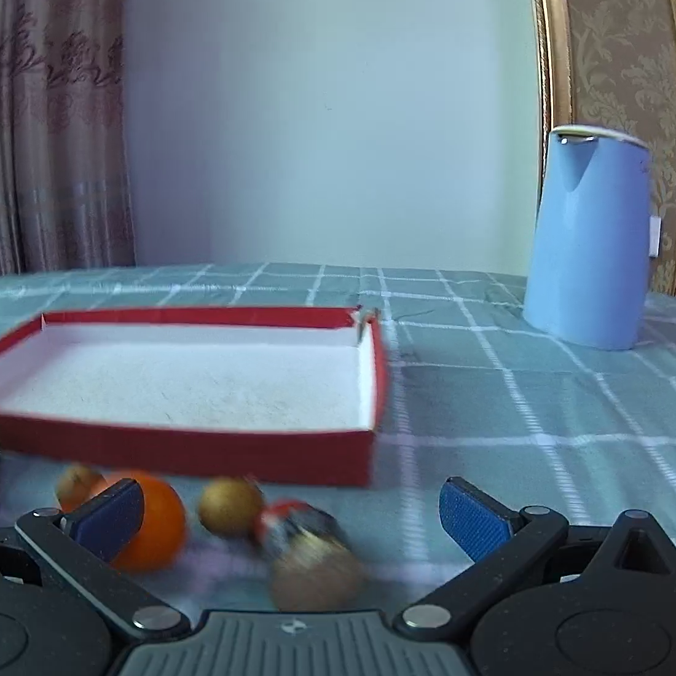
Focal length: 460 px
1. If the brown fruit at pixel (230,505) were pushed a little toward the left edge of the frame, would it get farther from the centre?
yes
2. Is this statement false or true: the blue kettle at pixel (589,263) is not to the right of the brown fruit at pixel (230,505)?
false
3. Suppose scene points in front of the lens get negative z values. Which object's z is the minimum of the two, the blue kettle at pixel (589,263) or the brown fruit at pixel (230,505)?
the blue kettle
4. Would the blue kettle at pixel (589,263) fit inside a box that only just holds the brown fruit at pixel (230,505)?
no
